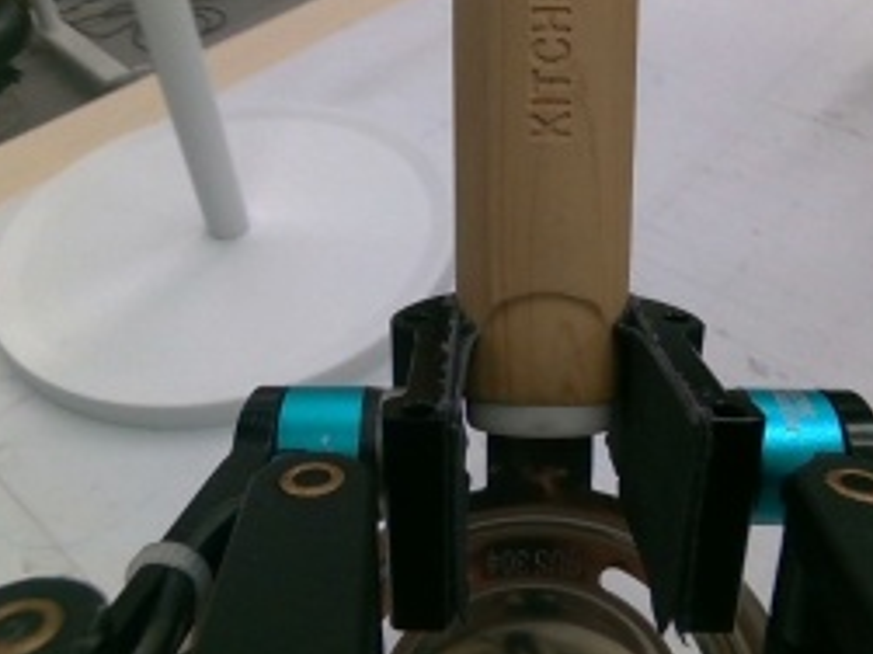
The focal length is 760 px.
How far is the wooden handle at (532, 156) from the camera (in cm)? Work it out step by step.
Actual size ~ 2.3 cm
Edges: (457, 156), (631, 156)
Apparent size = 631 - 457 = 174 px
Depth = focal length * actual size / apparent size = 760 * 2.3 / 174 = 10.0 cm
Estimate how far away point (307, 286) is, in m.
0.31
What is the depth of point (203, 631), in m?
0.05
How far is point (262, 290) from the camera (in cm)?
31.0
